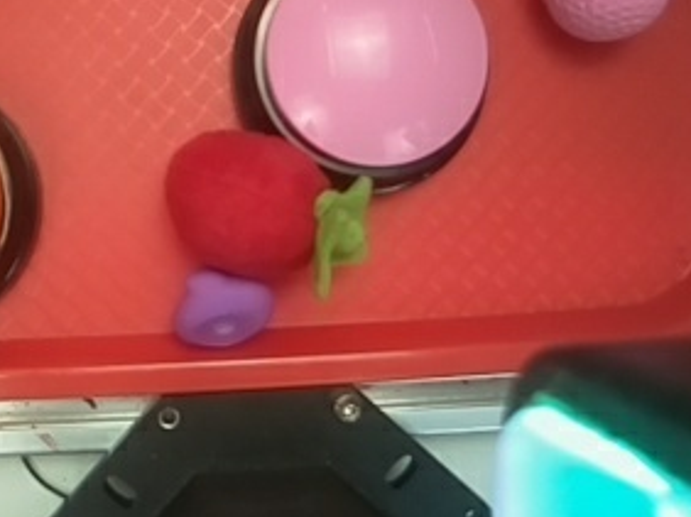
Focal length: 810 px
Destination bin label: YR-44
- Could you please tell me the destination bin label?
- It is YR-44.
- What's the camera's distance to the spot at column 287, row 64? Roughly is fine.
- Approximately 250 mm.
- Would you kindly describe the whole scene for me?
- A red, textured tray fills most of the view, holding a shiny pink domed object with a dark base, a soft-looking red round item with a green piece beside it, and a small purple object. Part of a textured pink ball is at the top right, and part of a dark round object is at the left edge. Below the tray are a metal rail, a black bracket with screws, and a dark object with a glowing teal area.
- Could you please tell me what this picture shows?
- It shows a red tray holding several small colourful objects, seen from above, with dark equipment along the bottom of the view.
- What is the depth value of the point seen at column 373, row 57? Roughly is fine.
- Maybe 253 mm.
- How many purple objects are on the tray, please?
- There is one purple object.
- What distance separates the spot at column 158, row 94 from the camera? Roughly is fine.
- The spot at column 158, row 94 sits about 278 mm away.
